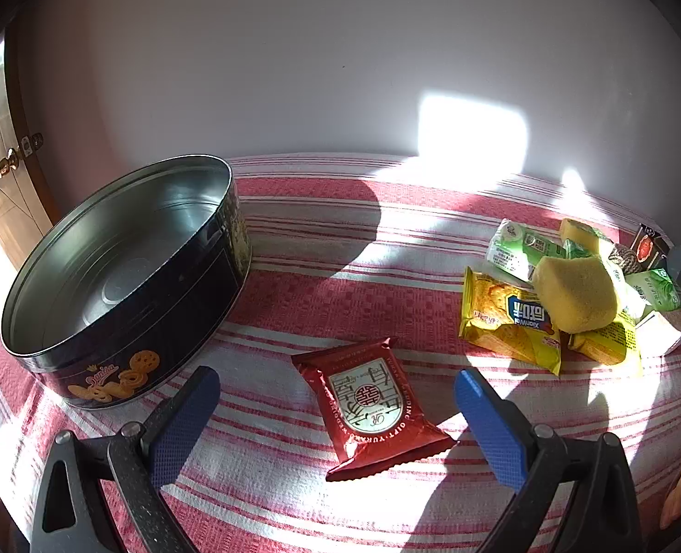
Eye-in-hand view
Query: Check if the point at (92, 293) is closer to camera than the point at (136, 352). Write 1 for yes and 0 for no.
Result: 0
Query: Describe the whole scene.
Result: A table covered with a striped cloth stands against a plain pale wall, with bright sunlight falling across both. An open, empty round tin is on the left, a red wrapped snack lies in the middle between the gripper's jaws, and a pile of yellow, green and other packets is on the right. Part of a door with a handle shows at the left edge.
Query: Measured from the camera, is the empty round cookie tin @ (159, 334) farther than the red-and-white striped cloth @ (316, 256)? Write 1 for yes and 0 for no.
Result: 0
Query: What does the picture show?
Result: A gripper reaches toward a red wrapped snack on a striped tablecloth, with an empty round tin on one side and a pile of small packets on the other.
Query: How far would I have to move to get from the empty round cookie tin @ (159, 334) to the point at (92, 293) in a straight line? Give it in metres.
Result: 0.174m
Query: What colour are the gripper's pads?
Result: Blue
